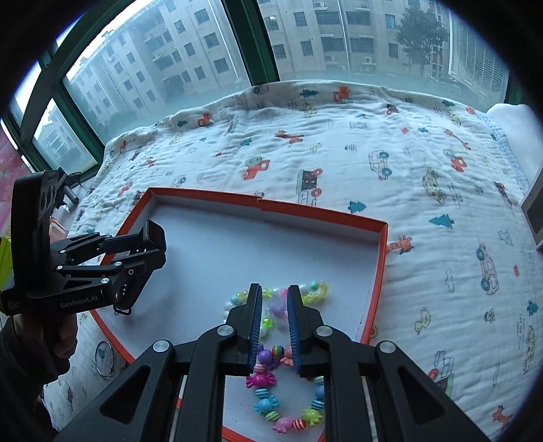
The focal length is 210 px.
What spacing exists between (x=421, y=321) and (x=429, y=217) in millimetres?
105

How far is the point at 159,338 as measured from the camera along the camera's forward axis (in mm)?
167

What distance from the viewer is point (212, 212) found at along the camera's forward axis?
239 millimetres

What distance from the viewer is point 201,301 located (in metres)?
0.180

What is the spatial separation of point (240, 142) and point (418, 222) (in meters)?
0.271

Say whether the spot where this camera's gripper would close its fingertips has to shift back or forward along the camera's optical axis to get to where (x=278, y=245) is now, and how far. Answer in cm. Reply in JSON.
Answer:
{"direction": "forward", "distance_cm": 6.4}

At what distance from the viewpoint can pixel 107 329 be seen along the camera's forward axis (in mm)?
157

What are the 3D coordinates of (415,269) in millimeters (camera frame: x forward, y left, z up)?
(148, -123, -29)

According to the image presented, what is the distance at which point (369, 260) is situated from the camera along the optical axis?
16.3 cm

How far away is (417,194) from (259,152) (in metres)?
0.213

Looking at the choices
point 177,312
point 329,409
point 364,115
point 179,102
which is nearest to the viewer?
point 329,409

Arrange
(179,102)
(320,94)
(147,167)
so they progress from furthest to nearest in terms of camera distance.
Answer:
(179,102), (147,167), (320,94)

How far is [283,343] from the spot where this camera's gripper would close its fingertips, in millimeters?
49

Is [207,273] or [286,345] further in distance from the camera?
[207,273]

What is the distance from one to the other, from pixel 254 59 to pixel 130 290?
0.394 metres

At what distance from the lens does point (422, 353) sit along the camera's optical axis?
0.360 feet

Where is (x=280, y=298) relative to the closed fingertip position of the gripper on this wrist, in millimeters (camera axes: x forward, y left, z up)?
(33, -6, -14)

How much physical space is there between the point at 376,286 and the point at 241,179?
201 mm

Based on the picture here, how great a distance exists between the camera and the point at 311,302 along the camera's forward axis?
15.3cm

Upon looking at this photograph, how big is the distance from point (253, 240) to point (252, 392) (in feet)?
0.456

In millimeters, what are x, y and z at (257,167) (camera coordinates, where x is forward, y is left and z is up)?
(262, 20, 88)

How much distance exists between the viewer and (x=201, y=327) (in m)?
0.166

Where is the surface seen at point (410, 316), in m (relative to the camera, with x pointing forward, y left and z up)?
(0.129, -0.109, -0.064)

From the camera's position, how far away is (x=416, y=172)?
197mm

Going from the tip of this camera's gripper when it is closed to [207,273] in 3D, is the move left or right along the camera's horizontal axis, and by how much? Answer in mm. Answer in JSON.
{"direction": "left", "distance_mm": 64}

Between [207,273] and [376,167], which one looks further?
[376,167]
